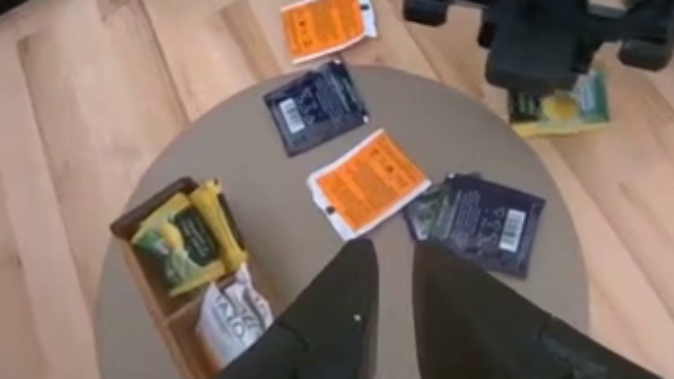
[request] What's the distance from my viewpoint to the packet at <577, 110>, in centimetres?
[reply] 49.1 centimetres
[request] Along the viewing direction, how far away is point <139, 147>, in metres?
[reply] 0.564 metres
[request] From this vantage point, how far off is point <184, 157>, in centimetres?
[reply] 55.0 centimetres
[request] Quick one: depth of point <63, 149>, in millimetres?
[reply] 580 millimetres
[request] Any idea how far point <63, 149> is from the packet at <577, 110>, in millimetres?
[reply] 449 millimetres
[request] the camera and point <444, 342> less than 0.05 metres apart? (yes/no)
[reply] no
